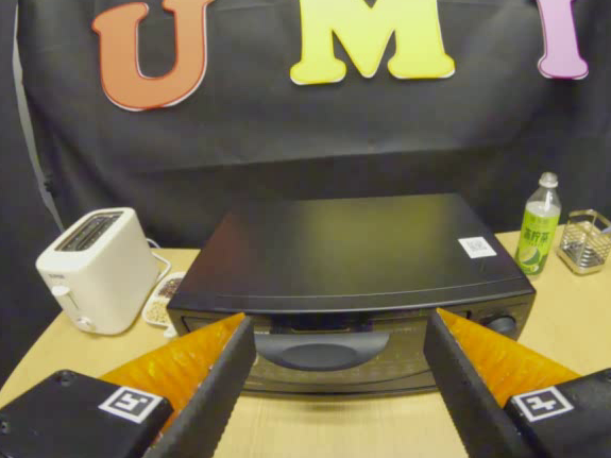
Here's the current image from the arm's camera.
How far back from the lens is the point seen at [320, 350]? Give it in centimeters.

24.5

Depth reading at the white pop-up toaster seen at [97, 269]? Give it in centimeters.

43.0

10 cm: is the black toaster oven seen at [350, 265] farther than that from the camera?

yes

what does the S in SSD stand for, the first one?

Solid

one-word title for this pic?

Countertop

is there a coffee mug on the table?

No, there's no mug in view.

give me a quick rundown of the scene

A gripper with orange fingers and black-and-white markers is facing a black oven-like appliance on a light wood table. A white toaster sits to the left, with a green-labelled bottle and a small metal basket to the right. Behind it all is a black cloth with big colorful letters on it.

